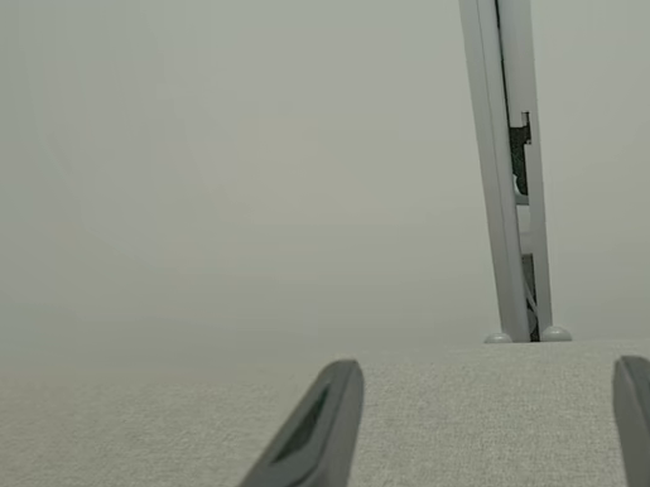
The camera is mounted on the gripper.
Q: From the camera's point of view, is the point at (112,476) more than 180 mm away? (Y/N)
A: Y.
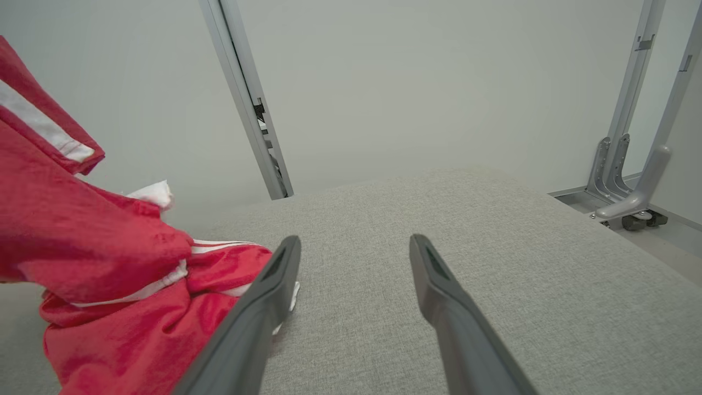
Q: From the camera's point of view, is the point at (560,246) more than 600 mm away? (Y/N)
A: N.
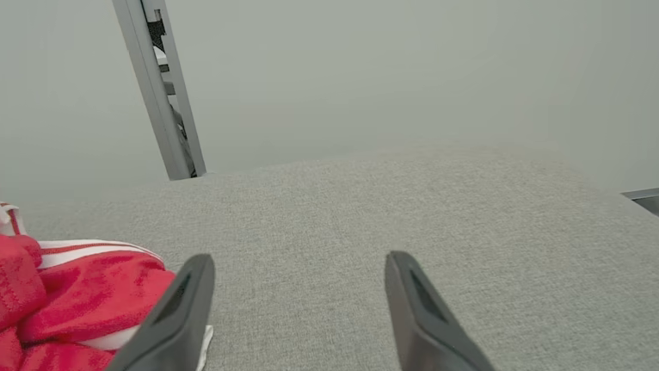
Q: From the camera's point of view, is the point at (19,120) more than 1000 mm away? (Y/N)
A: N.
